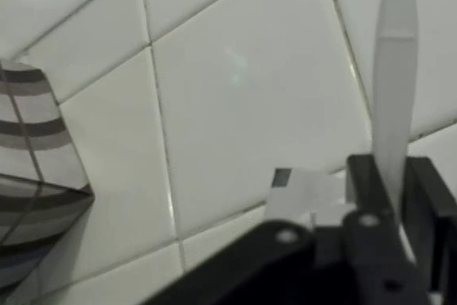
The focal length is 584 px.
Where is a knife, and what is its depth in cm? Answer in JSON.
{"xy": [395, 68], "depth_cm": 16.5}
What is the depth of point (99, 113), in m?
0.341
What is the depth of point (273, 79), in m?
0.273
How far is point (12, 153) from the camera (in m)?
0.300
